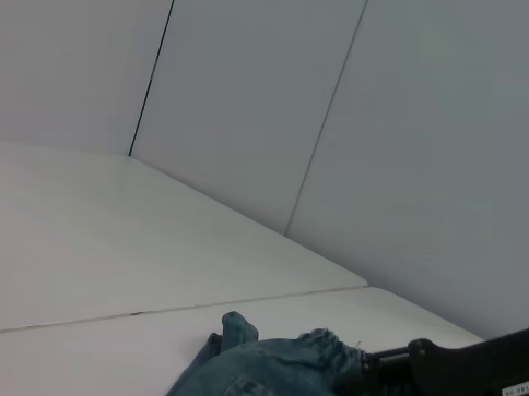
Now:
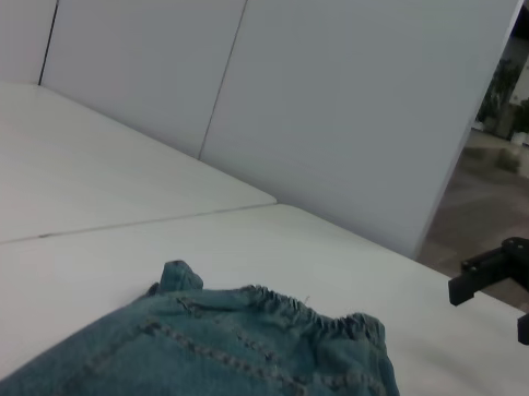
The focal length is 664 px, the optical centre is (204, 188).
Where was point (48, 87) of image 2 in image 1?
[138, 159]
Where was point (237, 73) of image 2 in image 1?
[327, 150]
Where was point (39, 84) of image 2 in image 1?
[129, 155]
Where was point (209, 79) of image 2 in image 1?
[297, 155]
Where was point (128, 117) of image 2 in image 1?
[214, 190]
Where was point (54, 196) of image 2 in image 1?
[143, 272]
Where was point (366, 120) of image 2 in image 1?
[466, 203]
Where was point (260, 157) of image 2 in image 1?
[349, 236]
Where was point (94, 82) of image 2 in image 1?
[182, 155]
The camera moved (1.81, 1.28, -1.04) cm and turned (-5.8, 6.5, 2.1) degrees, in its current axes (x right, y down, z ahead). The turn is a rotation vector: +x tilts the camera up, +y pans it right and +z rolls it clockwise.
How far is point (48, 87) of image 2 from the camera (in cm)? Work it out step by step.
Match in image 1: (138, 159)
Lens distortion: small
Without the rotation = (138, 159) rotated by (5.8, -6.5, -2.1) degrees = (57, 94)
Parallax in x = 57 - 48 = 9 px, too small to triangulate
Estimated depth ~ 131.6 cm
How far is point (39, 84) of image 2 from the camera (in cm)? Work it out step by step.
Match in image 1: (129, 155)
Lens distortion: small
Without the rotation = (129, 155) rotated by (5.8, -6.5, -2.1) degrees = (48, 90)
Parallax in x = 48 - 39 = 9 px, too small to triangulate
Estimated depth ~ 132.2 cm
